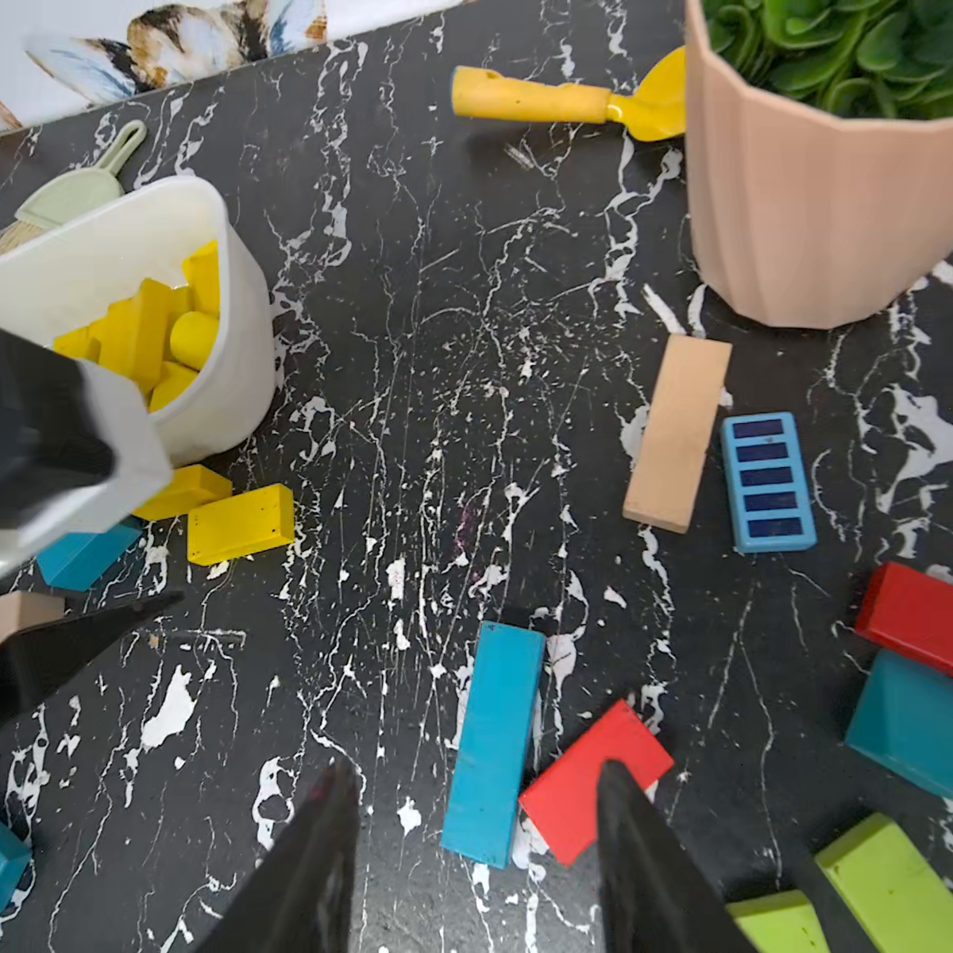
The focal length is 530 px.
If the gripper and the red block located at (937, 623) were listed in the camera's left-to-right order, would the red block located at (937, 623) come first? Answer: No.
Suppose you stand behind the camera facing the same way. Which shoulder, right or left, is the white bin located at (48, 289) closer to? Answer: Left.
